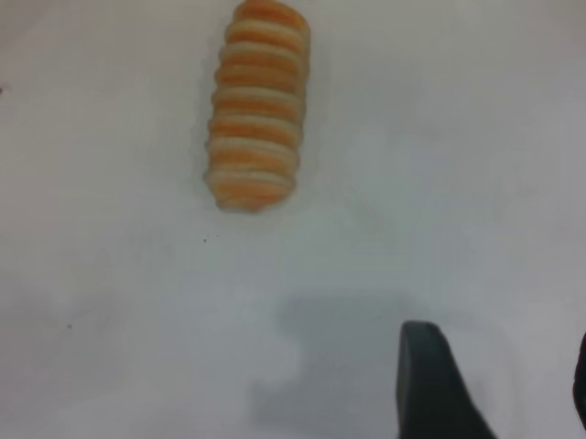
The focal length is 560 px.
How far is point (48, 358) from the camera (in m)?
0.366
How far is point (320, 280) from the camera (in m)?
0.387
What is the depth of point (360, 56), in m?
0.418
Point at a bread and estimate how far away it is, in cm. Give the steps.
Location: (257, 104)
Endpoints: (211, 100), (305, 110)
Size in the image = √((305 - 211)² + (110 - 100)²) = 95 px
Actual size ≈ 6.4 cm
Distance = focal length × actual size / size in the image = 560 × 6.4 / 95 = 37.7 cm
